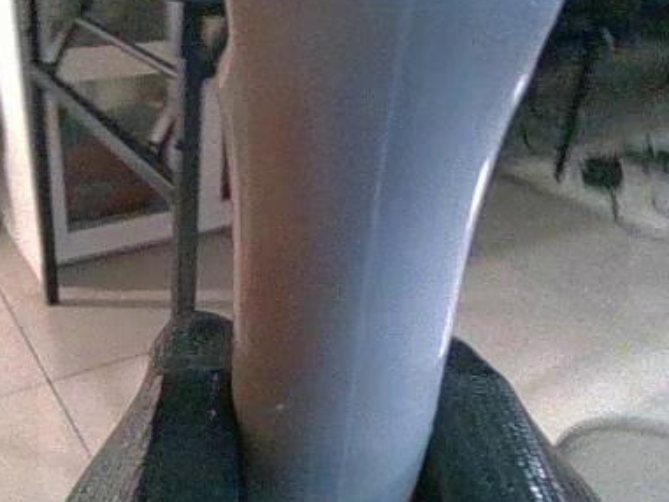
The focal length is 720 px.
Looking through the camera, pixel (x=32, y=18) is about 100.1 cm away.
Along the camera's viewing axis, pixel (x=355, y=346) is 5.6 cm out.
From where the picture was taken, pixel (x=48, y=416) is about 99.4 cm away.
